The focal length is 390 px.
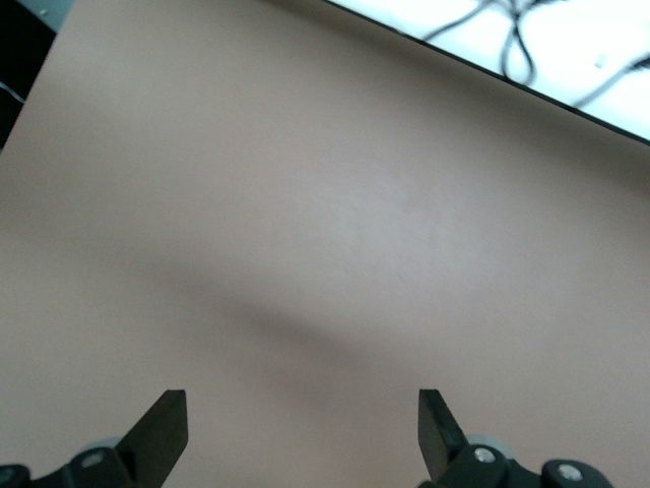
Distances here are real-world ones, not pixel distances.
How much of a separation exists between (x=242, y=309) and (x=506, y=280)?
1.157 feet

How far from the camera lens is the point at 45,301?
53.8cm

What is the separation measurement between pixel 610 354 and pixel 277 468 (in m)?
0.463

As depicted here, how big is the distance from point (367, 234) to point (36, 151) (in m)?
0.472

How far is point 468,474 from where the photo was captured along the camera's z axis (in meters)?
0.097

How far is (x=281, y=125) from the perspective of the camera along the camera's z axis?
533 millimetres

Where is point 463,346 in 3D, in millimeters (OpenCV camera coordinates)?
(178, 129, 517)

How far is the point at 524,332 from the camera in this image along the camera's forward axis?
0.514 metres

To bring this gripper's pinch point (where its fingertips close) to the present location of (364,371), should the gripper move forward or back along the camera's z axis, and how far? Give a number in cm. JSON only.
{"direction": "forward", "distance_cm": 35.6}

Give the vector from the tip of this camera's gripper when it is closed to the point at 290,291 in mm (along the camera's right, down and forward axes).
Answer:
(-39, -5, 363)

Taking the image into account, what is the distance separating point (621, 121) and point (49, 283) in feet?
2.651

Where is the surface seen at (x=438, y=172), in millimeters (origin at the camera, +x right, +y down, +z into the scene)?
(147, -101, 524)

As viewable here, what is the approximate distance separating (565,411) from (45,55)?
2.854ft

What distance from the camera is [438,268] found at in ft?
1.708

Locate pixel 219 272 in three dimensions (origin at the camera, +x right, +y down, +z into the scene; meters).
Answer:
(-0.146, 0.033, 0.531)

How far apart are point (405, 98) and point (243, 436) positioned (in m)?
0.504

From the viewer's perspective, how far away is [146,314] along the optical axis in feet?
1.749

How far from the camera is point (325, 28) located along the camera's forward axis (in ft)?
1.755

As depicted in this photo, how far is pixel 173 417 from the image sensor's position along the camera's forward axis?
13.7cm

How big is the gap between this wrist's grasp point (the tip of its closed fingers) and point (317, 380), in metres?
0.375

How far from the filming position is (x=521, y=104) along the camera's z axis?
0.523 m

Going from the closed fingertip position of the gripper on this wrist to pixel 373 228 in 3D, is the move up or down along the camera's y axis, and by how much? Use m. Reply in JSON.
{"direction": "up", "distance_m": 0.089}
